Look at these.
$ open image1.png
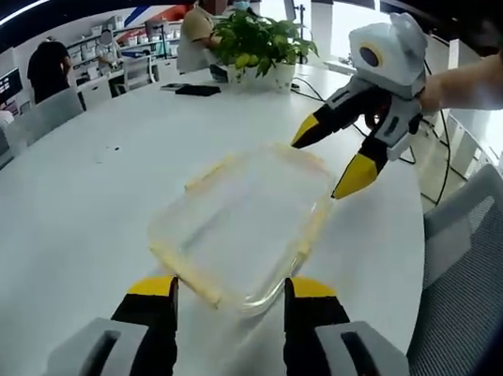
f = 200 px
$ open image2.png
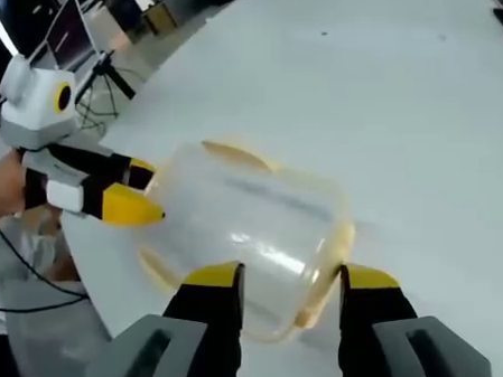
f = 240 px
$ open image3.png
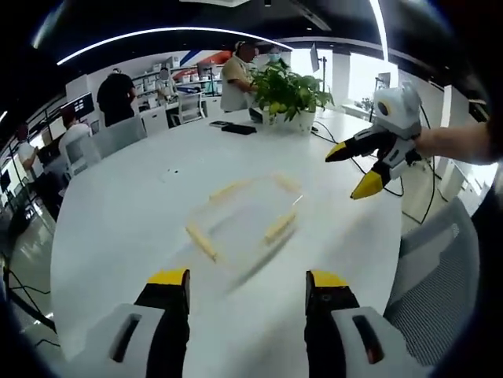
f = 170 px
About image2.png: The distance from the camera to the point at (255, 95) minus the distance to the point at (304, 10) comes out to -0.099 m.
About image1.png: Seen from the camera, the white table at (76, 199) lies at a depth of 0.239 m.
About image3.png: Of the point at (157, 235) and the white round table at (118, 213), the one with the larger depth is the white round table at (118, 213).
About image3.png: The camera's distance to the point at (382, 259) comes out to 0.218 m.
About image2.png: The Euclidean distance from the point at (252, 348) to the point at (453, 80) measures 0.367 m.
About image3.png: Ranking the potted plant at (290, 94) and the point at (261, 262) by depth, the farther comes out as the potted plant at (290, 94).
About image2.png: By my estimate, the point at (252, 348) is 0.176 m from the camera.
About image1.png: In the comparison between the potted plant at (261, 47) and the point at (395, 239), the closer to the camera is the point at (395, 239).
